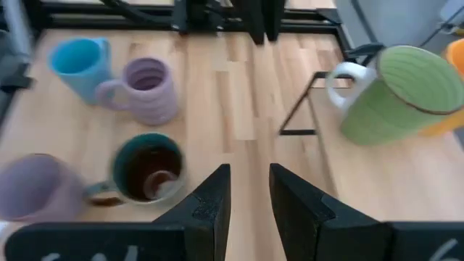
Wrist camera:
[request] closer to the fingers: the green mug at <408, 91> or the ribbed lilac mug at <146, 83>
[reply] green mug
